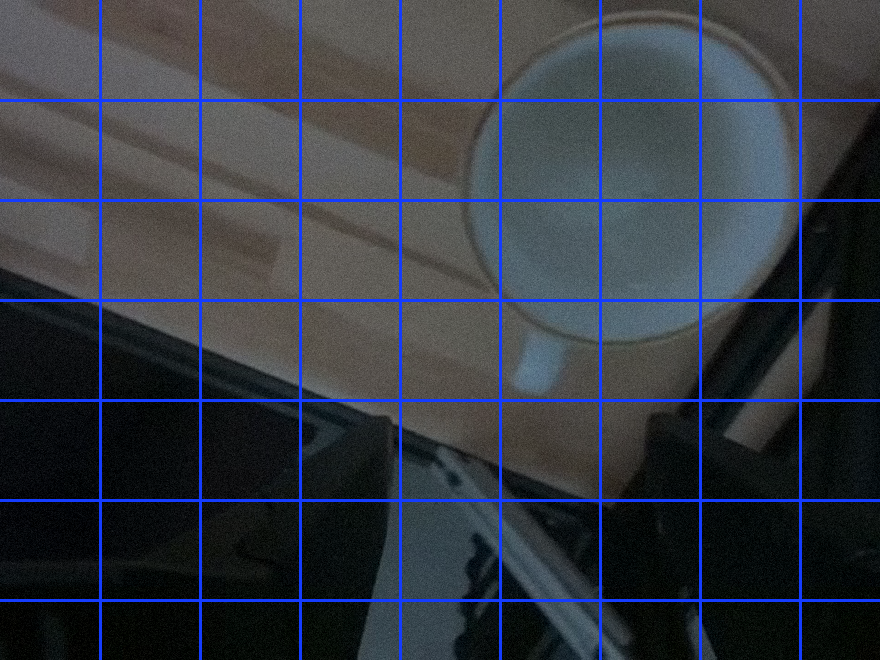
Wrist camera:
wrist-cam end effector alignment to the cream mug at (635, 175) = Right 69 millimeters, up 28 millimeters.
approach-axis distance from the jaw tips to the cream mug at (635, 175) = 187 millimeters.
